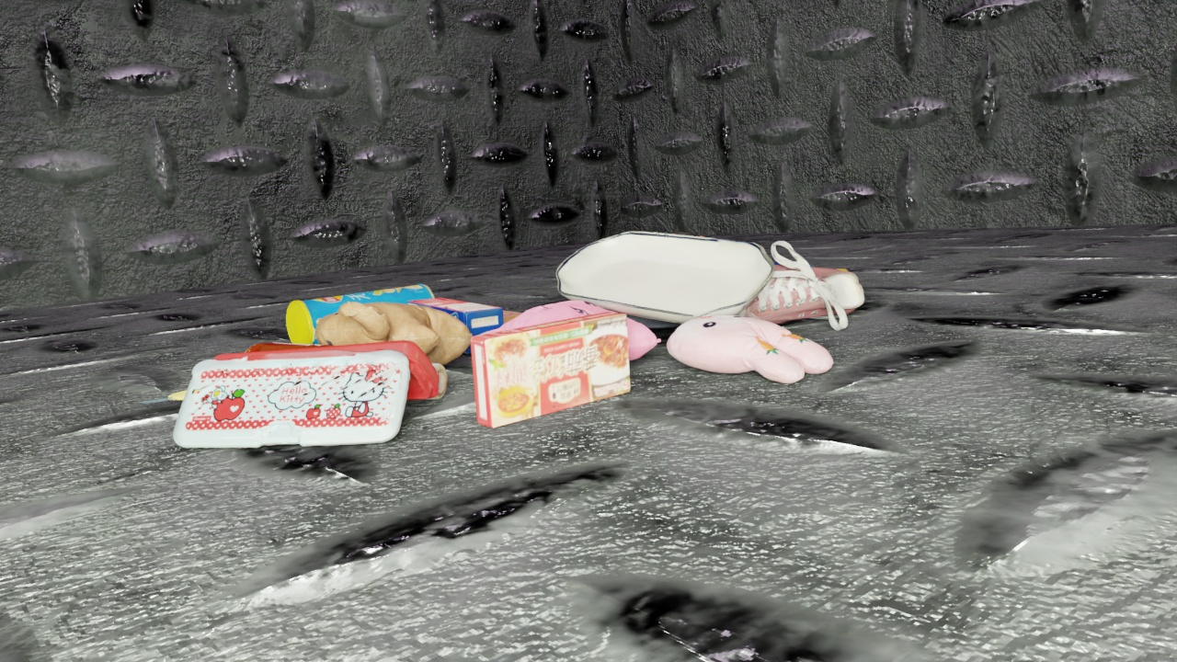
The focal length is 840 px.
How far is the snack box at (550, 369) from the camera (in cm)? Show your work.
Edges: (473, 385), (629, 358)
Real size ≈ 13.7 cm
Apparent size = √((629 − 473)² + (385 − 358)²) = 158 px
Distance = focal length × real size ÷ apparent size = 840 × 13.7 ÷ 158 = 72.8 cm
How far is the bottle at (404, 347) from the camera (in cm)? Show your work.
Edges: (255, 343), (442, 396)
Real size ≈ 18.8 cm
Apparent size = √((442 − 255)² + (396 − 343)²) = 194 px
Distance = focal length × real size ÷ apparent size = 840 × 18.8 ÷ 194 = 81.4 cm
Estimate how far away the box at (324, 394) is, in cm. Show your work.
Edges: (184, 396), (444, 389)
Real size ≈ 22.5 cm
Apparent size = √((444 − 184)² + (396 − 389)²) = 260 px
Distance = focal length × real size ÷ apparent size = 840 × 22.5 ÷ 260 = 72.7 cm
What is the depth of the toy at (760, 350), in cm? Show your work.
Edges: (670, 336), (833, 361)
Real size ≈ 16.1 cm
Apparent size = √((833 − 670)² + (361 − 336)²) = 165 px
Distance = focal length × real size ÷ apparent size = 840 × 16.1 ÷ 165 = 82.0 cm
